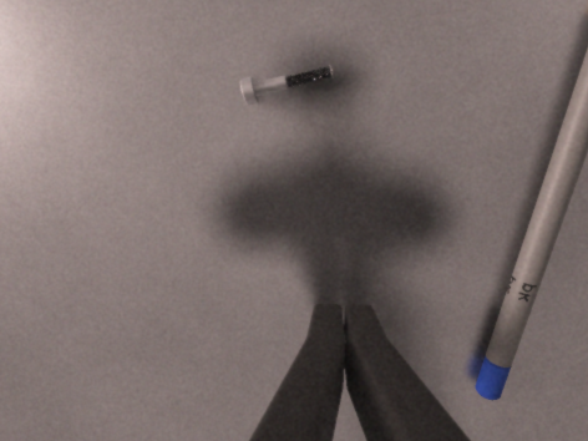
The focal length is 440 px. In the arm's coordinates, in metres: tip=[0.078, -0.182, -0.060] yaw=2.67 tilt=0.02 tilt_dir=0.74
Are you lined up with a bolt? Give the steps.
Bolt: at (279, 84)
Spot straight below the gripper: (340, 310)
Offset right in the picture: about -0.020 m
Offset up in the picture: about 0.075 m
Picture right, in the arm's axes = (cos(yaw), sin(yaw)) = (cos(2.67), sin(2.67)) = (-0.891, 0.454)
Picture up, in the arm's axes = (-sin(yaw), cos(yaw)) = (-0.454, -0.891)
Move = offset right * picture right + offset up * picture up = -0.020 * (-0.891, 0.454) + 0.075 * (-0.454, -0.891) = (-0.016, -0.076) m
Target = tip + move = (0.078, -0.182) + (-0.016, -0.076) = (0.062, -0.258) m
Distance to move = sqrt((-0.016)^2 + (-0.076)^2) = 0.078 m
Lined up (within 0.02 m)? 0.078 >= 0.02, so no
